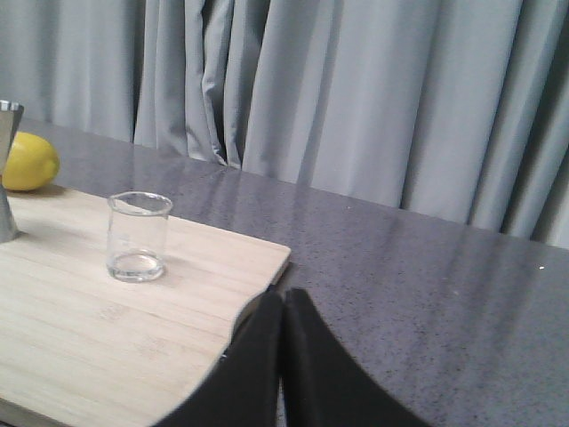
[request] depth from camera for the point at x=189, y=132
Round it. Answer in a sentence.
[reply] The point at x=189, y=132 has a depth from the camera of 0.83 m.
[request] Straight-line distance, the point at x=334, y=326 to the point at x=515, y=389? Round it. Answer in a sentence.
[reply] The Euclidean distance from the point at x=334, y=326 to the point at x=515, y=389 measures 0.14 m.
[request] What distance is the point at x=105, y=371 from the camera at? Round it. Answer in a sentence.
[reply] Relative to the camera, the point at x=105, y=371 sits at a depth of 0.25 m.
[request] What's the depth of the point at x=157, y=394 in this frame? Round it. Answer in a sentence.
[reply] From where the picture was taken, the point at x=157, y=394 is about 0.24 m away.
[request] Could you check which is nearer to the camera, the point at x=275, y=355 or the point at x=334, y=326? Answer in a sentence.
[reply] Out of the point at x=275, y=355 and the point at x=334, y=326, closest to the camera is the point at x=275, y=355.
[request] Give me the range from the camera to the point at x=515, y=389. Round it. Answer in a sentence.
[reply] Looking through the camera, the point at x=515, y=389 is about 0.33 m away.
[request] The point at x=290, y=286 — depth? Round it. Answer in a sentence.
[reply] The camera sees the point at x=290, y=286 at a depth of 0.42 m.
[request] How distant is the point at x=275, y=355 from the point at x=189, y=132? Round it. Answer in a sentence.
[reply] Measured in 3D, the distance from the point at x=189, y=132 to the point at x=275, y=355 is 0.78 m.
